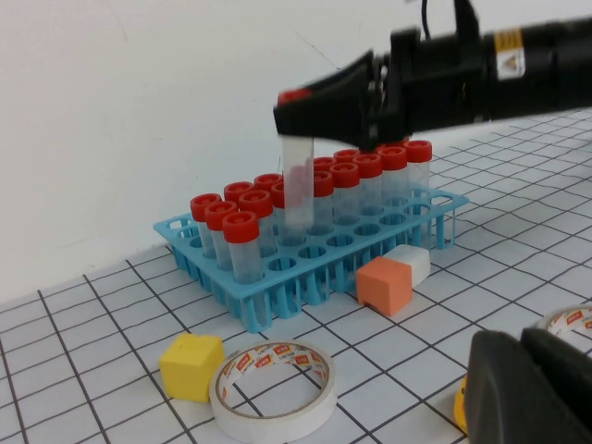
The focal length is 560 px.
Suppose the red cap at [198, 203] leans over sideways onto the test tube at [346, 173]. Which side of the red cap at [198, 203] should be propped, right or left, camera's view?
right
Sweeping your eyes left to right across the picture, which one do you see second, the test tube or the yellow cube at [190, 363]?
the test tube
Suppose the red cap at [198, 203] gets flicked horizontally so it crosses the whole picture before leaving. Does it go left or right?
right
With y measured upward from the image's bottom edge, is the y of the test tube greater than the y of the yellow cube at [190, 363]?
yes
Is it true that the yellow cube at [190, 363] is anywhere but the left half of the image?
no
